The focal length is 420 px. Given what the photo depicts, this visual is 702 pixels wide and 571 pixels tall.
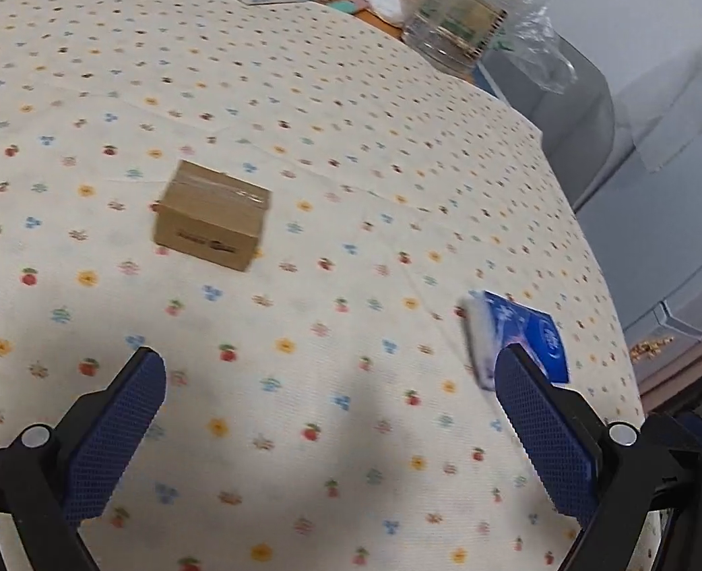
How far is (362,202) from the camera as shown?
0.258 m

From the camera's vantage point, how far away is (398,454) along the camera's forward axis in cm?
17.3

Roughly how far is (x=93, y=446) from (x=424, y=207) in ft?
0.857

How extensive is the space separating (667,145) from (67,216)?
1.374m

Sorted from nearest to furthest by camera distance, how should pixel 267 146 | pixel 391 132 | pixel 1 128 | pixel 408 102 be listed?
pixel 1 128
pixel 267 146
pixel 391 132
pixel 408 102

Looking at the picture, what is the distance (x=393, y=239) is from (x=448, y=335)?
0.067m

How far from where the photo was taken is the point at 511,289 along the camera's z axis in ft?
0.942

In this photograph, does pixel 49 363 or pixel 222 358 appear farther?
pixel 222 358

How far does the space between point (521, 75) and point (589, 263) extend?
691mm

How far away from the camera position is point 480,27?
47.4 centimetres

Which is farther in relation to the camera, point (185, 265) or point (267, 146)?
point (267, 146)

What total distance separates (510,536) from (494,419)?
67 mm

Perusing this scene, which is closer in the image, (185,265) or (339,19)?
(185,265)

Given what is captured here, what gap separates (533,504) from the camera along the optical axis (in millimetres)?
188

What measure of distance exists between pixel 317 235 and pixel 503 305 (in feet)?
0.374

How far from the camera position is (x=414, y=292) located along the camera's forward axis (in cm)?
23.6

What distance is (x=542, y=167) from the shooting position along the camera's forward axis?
0.500 m

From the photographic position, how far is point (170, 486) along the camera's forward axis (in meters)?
0.123

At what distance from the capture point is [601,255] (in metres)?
1.189

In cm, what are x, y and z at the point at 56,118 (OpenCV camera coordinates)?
(-16.6, -8.9, 17.6)

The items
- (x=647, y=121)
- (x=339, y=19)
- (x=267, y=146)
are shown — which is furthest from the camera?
(x=647, y=121)

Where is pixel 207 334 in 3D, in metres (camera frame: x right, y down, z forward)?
(-0.059, 0.021, 0.163)

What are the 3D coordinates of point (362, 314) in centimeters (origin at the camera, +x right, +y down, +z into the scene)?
(0.6, 1.5, 20.8)
